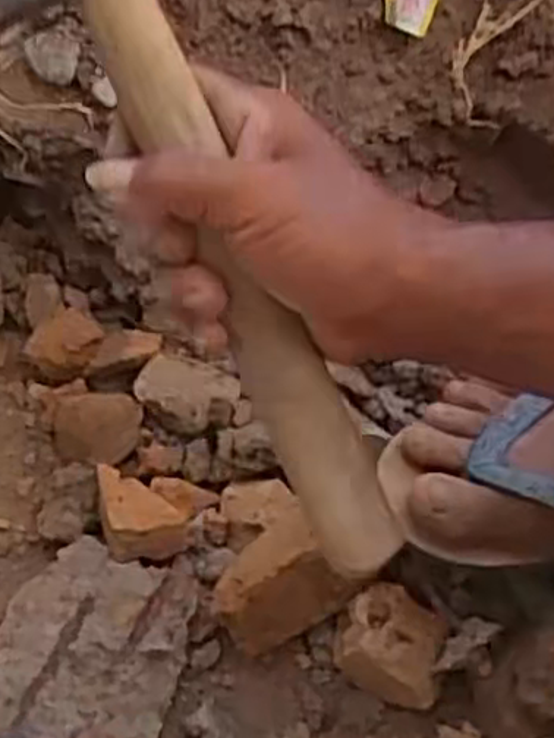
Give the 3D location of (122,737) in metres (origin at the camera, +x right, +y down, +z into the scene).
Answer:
(-0.095, 0.224, 0.600)

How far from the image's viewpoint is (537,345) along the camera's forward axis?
0.367 meters

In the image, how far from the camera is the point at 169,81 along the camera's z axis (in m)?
0.350

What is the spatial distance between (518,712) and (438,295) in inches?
13.72

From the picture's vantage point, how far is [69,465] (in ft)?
2.177

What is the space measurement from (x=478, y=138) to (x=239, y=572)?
0.307 metres

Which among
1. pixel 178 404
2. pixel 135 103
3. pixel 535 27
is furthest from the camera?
pixel 178 404

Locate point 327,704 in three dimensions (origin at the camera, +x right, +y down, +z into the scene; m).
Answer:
(0.030, 0.210, 0.630)

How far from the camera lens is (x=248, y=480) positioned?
2.154ft

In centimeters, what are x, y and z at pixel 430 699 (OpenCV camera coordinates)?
(9.0, 19.6, 60.7)

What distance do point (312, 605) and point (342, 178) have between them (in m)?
0.342

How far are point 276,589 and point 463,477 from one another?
13.0cm

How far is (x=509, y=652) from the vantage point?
1.991ft

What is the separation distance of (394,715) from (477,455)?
6.95 inches

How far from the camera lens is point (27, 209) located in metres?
0.705

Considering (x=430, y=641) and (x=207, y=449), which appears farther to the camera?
(x=207, y=449)

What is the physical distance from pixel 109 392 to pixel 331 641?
0.223m

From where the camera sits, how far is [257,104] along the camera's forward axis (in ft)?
1.174

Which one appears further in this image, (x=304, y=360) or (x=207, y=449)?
(x=207, y=449)

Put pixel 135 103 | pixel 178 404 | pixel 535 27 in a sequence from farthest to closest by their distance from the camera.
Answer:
1. pixel 178 404
2. pixel 535 27
3. pixel 135 103

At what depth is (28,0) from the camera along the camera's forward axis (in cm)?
33.5

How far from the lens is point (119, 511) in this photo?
635 mm

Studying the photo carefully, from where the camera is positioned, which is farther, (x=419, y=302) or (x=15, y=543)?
(x=15, y=543)
